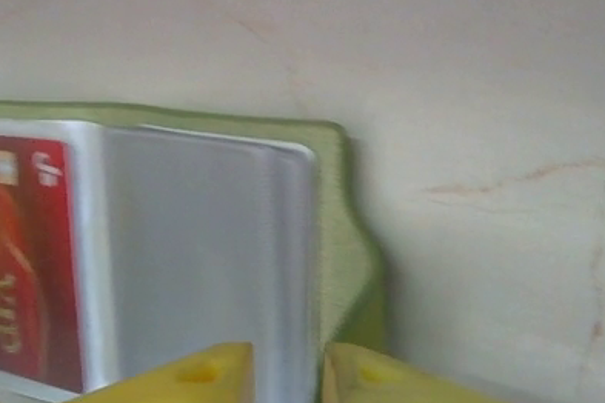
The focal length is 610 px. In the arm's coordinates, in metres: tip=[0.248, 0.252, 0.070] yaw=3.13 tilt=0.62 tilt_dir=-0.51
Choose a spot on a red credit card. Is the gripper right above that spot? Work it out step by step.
Red credit card: at (11, 179)
Going straight down, the gripper lands at: (418, 260)
Gap right in the picture ≈ -0.130 m
Gap up in the picture ≈ 0.006 m
Picture right, in the arm's axes = (cos(yaw), sin(yaw)) = (cos(3.13), sin(3.13)) = (-1.000, 0.012)
Picture up, in the arm's axes = (-sin(yaw), cos(yaw)) = (-0.012, -1.000)
Move = gap right * picture right + gap up * picture up = -0.130 * (-1.000, 0.012) + 0.006 * (-0.012, -1.000) = (0.130, -0.008) m
Target = tip + move = (0.248, 0.252) + (0.130, -0.008) = (0.378, 0.244) m
Distance to move = sqrt(0.130^2 + (-0.008)^2) = 0.130 m
Lined up (within 0.02 m)? 0.130 >= 0.02, so no
